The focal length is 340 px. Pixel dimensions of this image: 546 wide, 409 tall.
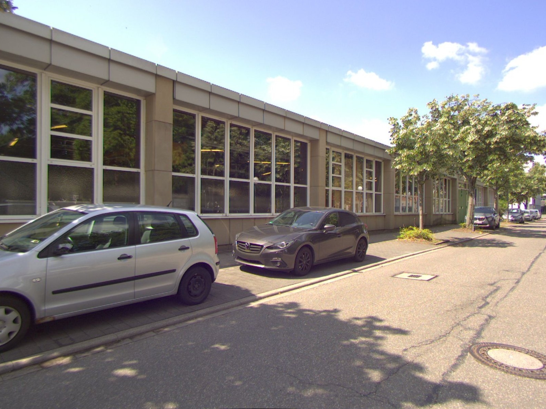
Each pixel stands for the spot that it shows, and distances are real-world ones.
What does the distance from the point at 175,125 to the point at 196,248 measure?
7153 mm

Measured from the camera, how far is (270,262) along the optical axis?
7.00m

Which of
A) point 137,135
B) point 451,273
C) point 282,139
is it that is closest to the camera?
point 451,273

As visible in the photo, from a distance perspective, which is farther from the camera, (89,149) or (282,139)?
(282,139)

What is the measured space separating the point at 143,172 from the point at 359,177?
41.9 feet

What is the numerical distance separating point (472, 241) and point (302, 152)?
8.40m

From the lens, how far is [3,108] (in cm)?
1002

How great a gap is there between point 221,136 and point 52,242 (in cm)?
775

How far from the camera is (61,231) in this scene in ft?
12.3

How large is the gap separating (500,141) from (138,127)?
1976 centimetres

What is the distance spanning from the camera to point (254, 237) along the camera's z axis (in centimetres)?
720

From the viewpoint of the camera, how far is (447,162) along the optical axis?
50.5 ft

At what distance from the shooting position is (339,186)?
16.8 meters

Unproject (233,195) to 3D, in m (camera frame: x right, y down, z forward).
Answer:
(-1.55, -0.34, 12.99)

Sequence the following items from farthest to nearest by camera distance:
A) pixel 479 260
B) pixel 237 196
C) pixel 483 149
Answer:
pixel 483 149 > pixel 237 196 > pixel 479 260

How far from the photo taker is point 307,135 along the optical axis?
561 inches

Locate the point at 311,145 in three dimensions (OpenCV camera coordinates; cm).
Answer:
(166, -247, 1459)

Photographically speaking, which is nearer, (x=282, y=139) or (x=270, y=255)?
(x=270, y=255)

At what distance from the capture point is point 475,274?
757 cm

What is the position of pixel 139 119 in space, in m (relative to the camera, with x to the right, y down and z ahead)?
(-3.54, -2.17, 8.84)

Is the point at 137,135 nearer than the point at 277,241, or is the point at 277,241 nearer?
the point at 277,241

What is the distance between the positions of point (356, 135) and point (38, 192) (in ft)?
44.8

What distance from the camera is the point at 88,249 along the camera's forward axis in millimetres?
3899
